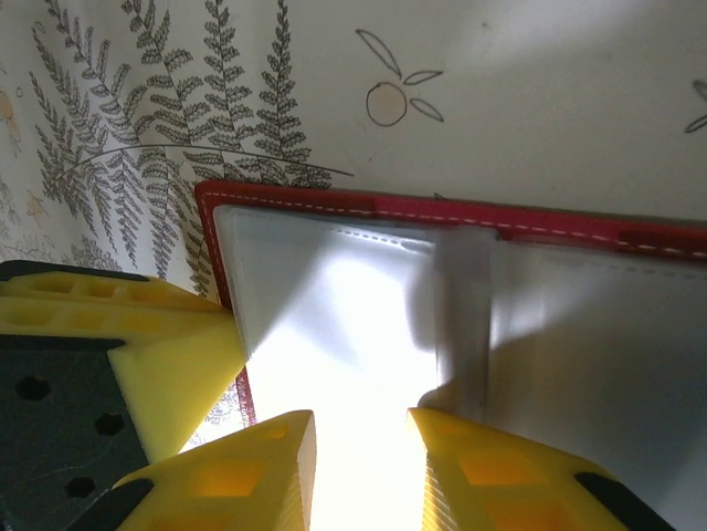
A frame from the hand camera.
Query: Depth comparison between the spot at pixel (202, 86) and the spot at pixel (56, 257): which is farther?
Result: The spot at pixel (56, 257) sits farther back.
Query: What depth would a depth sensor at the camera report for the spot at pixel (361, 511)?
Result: About 5.1 inches.
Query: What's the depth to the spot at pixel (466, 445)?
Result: Around 2.8 inches.
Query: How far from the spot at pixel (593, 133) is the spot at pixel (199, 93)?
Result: Best guess: 3.5 inches.
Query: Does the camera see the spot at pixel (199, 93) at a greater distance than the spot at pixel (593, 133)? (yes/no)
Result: Yes.
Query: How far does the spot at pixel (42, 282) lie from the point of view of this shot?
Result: Its depth is about 4.7 inches.
